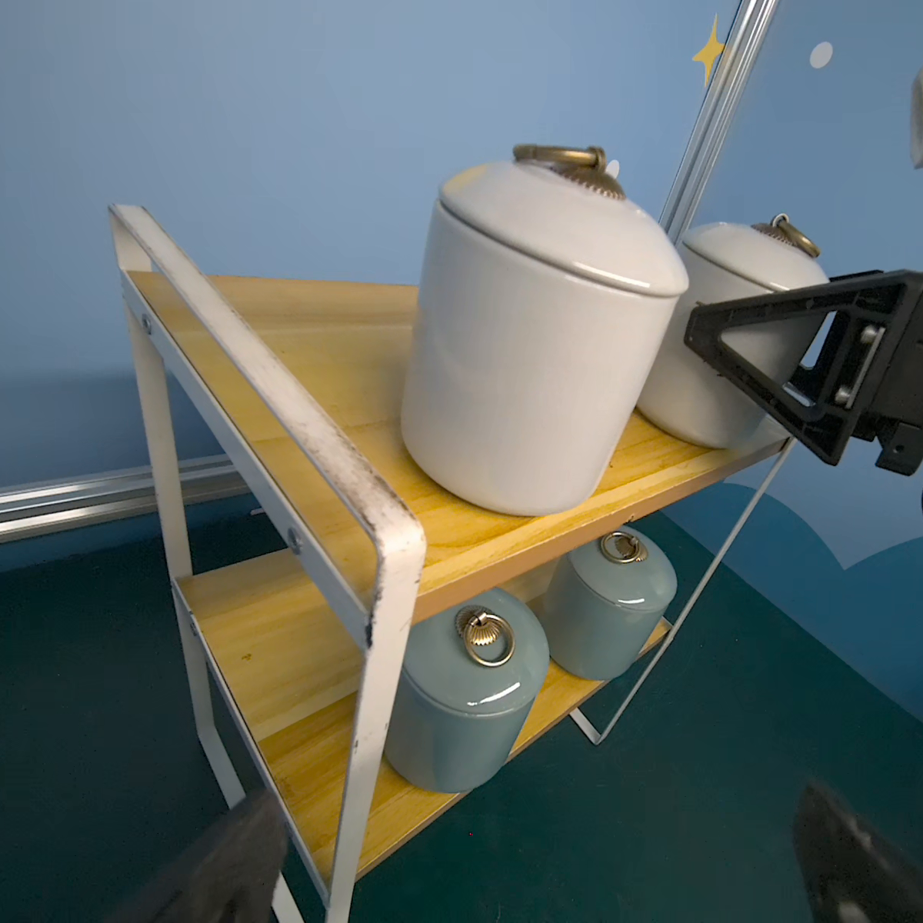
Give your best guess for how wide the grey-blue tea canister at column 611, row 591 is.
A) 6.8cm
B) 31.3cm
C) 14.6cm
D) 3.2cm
A)
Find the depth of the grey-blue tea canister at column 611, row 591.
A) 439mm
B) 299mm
B)
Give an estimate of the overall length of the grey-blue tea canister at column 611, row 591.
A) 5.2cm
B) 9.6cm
B)
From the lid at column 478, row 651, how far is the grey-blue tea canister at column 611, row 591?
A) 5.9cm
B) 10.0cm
B)
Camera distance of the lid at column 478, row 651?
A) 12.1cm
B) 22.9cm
B)
